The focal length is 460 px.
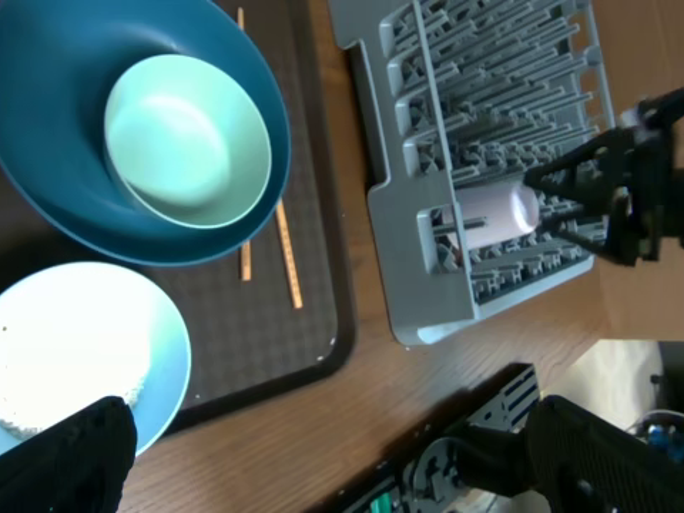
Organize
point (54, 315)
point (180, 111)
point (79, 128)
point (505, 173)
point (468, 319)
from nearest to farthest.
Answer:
1. point (54, 315)
2. point (79, 128)
3. point (180, 111)
4. point (468, 319)
5. point (505, 173)

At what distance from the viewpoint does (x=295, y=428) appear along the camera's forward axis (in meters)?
0.397

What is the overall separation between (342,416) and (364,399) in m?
0.031

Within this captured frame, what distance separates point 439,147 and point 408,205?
6.4cm

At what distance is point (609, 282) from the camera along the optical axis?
0.885 meters

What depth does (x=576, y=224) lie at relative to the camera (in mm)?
470

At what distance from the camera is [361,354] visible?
46.0 cm

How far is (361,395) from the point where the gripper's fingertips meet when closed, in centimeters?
37.2

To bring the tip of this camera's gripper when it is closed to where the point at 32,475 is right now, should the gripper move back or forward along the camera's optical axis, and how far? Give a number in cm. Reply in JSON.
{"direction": "back", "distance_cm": 3.1}

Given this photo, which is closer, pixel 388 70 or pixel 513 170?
pixel 388 70

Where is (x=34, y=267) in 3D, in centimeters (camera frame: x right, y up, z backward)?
(-19.0, -0.7, -27.9)

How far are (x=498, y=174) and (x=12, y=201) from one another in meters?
0.547

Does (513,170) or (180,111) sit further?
(513,170)

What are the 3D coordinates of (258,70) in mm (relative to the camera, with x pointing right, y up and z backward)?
(-65, 144, -357)

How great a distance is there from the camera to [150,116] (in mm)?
335

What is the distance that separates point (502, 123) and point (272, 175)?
407 mm

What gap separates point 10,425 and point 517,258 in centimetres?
58.3

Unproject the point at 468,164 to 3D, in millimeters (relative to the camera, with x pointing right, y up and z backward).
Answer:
(163, 119, -604)

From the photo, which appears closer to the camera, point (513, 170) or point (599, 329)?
point (513, 170)

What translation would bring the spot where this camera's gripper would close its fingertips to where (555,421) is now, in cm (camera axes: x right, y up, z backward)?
(4.4, 0.2, 0.6)

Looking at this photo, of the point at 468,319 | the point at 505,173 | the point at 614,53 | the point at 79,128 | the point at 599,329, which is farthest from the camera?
the point at 599,329

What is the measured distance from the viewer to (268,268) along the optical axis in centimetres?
39.6

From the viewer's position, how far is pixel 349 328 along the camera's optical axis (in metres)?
0.438

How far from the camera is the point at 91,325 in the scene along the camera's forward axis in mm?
287

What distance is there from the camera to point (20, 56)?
266mm

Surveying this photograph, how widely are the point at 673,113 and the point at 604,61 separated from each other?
1.754ft

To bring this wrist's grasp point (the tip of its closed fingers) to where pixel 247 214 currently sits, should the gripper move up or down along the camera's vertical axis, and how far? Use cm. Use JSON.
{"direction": "up", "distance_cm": 6.6}
